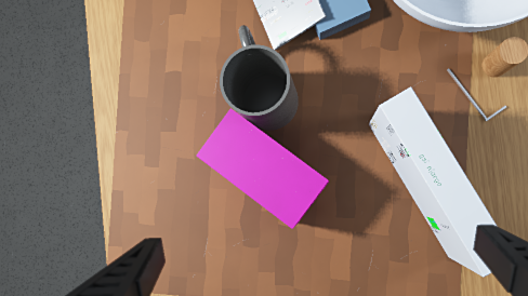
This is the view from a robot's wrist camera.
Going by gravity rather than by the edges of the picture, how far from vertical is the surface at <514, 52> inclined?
90°
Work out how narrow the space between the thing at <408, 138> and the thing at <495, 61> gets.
10.8 cm
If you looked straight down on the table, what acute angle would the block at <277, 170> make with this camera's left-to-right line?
37°
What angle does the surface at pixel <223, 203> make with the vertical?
90°
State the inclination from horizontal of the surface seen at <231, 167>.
0°
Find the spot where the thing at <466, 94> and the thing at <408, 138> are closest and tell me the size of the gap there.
7.4 cm
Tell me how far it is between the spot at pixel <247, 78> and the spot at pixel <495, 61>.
26.6 cm
